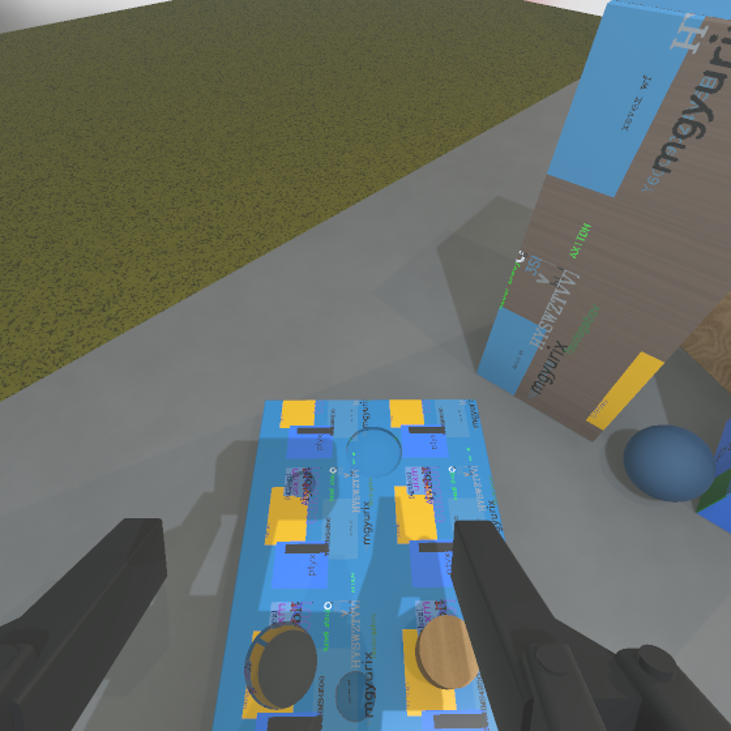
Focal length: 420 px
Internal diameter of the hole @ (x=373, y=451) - 1 inch
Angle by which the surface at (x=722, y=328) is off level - 90 degrees
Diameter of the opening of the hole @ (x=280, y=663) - 1 inch
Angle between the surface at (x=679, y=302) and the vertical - 0 degrees
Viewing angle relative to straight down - 38 degrees
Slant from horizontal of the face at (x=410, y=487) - 0 degrees
